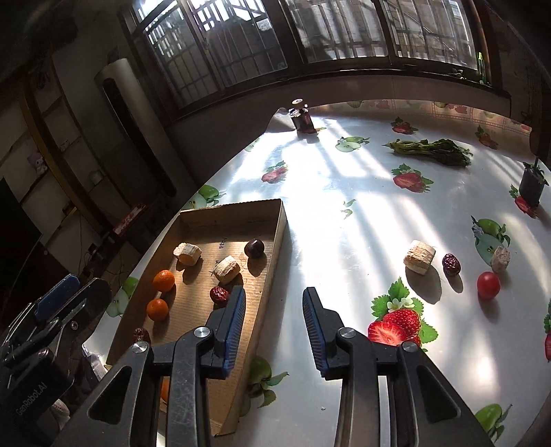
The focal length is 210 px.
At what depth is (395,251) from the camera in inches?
8.74

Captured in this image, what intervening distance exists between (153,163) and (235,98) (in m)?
0.914

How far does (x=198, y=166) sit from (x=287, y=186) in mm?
1848

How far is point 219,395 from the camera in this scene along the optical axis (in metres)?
0.169

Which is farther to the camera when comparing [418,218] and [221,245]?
[221,245]

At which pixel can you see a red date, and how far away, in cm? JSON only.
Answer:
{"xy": [451, 264], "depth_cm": 16.6}

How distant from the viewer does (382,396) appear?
0.127 meters

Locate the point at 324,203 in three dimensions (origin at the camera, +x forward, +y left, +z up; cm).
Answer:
(32.1, -8.2, 5.4)

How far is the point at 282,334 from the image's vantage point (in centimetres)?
20.4

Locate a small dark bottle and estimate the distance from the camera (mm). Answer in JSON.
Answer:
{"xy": [302, 117], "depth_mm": 540}

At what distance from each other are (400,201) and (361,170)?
112mm

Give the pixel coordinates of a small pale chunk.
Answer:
(500,259)

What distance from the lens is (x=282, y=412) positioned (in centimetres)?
14.6

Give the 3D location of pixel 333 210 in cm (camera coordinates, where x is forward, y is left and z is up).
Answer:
(30.3, -9.1, 3.9)

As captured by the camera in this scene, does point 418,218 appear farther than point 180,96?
No

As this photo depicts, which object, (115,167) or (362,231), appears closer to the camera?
(362,231)

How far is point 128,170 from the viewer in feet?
4.958

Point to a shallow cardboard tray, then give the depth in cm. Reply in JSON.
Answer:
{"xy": [276, 234], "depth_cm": 25.5}

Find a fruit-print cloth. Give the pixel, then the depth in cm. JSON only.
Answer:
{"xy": [344, 193], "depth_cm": 32.2}

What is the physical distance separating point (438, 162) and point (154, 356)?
482 mm

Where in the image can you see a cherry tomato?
(488, 284)

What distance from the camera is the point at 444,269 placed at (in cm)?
17.9

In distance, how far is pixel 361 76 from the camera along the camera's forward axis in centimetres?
83.1
